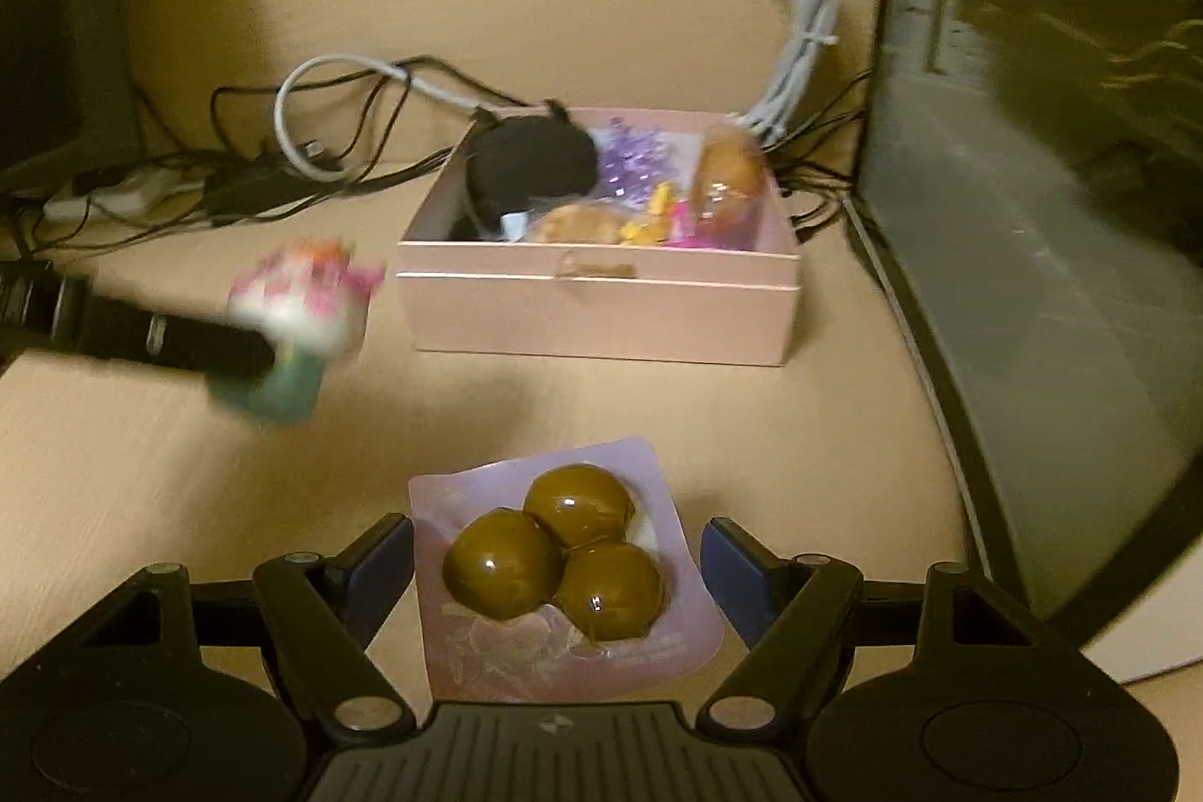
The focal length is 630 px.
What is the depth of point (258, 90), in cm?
46.7
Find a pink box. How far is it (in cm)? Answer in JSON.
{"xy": [473, 297], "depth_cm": 31.3}
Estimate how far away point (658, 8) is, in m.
0.413
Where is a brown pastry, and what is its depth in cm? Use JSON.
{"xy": [502, 565], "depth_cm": 12.7}
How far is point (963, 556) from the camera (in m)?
0.227
